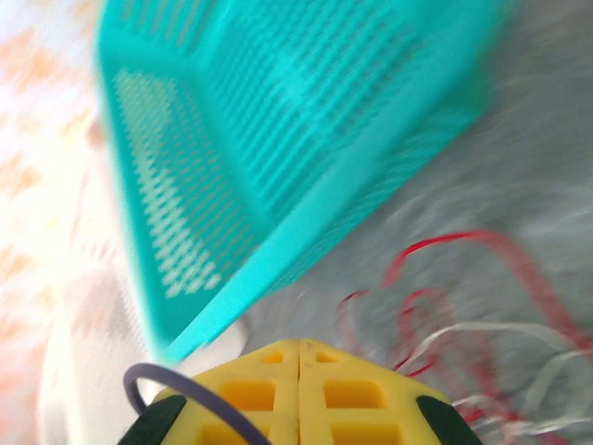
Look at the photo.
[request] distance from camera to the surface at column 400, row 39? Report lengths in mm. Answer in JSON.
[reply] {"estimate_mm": 219}
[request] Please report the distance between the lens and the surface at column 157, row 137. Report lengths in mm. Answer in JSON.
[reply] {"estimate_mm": 329}
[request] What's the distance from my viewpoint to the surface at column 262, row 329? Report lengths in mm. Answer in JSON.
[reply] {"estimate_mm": 320}
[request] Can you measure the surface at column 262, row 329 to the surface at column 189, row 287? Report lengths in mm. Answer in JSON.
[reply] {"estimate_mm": 92}
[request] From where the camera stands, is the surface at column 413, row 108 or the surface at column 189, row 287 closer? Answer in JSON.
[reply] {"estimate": "surface at column 413, row 108"}
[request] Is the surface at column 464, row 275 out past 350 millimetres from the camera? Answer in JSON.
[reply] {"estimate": false}
